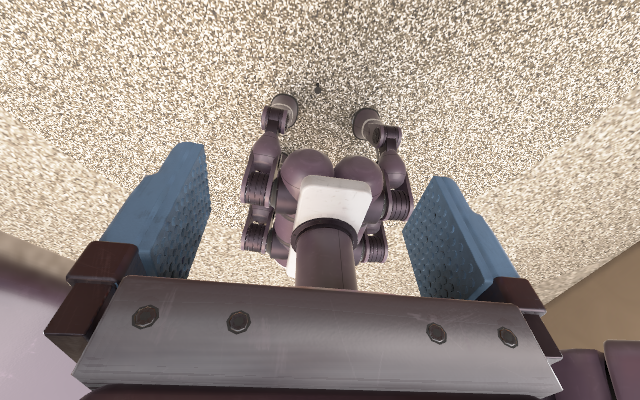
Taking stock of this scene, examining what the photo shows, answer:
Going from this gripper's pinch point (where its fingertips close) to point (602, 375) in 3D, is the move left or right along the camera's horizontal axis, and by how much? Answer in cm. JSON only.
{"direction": "right", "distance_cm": 32.1}

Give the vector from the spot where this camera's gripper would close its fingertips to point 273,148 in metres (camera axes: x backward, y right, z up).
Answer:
(-0.705, -0.133, 0.146)

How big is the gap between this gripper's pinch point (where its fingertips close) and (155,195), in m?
0.065

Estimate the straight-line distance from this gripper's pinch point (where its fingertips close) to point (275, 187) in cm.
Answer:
68.1

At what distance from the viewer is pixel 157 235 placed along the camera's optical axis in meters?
0.079

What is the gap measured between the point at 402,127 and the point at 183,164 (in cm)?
127.7

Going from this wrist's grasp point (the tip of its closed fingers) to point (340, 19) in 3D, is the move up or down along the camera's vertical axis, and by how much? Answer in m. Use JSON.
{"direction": "up", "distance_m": 0.612}

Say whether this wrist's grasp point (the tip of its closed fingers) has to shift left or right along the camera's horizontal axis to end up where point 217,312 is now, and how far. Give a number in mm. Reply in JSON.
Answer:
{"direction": "left", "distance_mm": 20}

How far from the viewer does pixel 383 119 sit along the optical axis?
124.3cm

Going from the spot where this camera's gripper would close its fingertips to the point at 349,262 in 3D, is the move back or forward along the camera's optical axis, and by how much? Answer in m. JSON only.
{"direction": "forward", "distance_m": 0.602}

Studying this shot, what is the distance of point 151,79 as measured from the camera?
3.638ft

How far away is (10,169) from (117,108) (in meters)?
0.718

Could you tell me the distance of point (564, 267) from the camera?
206.2 cm

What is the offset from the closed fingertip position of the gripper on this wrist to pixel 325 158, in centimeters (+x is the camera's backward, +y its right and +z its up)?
(-66.5, 1.6, 11.1)

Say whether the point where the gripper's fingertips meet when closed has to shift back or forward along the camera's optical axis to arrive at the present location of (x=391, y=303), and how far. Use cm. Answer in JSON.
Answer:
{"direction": "back", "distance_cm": 6.3}

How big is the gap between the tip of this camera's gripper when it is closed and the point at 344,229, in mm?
677

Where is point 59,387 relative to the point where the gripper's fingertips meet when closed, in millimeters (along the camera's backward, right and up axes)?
(-81, -190, -140)

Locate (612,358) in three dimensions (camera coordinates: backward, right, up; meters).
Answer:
(-0.322, 0.326, -0.177)

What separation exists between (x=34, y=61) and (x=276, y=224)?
108.5 centimetres

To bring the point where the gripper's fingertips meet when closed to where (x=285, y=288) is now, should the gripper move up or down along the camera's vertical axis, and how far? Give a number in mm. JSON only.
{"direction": "down", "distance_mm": 23}
